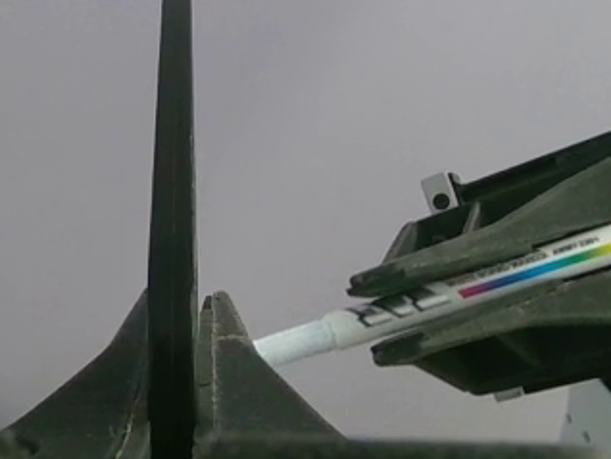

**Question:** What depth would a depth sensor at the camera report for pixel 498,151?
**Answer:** 0.713 meters.

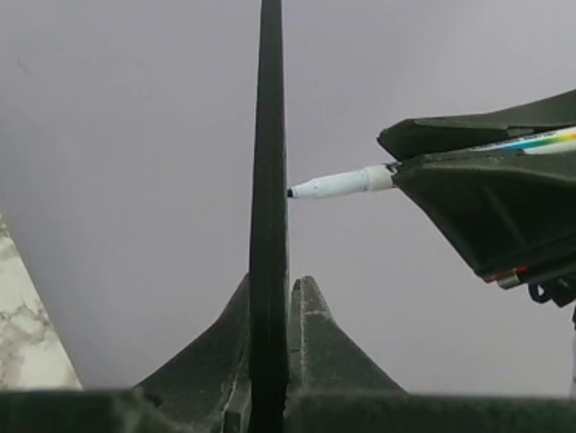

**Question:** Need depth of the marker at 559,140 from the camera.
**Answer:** 0.232 meters.

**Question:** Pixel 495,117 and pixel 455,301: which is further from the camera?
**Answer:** Pixel 455,301.

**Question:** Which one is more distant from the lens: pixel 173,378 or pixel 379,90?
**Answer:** Pixel 379,90.

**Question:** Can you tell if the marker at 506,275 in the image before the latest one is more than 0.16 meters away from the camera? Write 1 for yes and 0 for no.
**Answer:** 1

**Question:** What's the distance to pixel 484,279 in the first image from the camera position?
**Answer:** 0.199 meters.

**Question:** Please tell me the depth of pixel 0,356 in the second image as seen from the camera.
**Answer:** 0.581 meters.

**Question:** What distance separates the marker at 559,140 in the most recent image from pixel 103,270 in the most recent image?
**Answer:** 0.602 meters.

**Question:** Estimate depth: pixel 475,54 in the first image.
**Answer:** 0.699 meters.

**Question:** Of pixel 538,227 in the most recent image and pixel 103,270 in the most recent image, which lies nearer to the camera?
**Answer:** Pixel 538,227 in the most recent image.

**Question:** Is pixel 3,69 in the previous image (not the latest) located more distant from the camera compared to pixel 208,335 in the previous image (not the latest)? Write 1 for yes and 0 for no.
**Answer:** 1

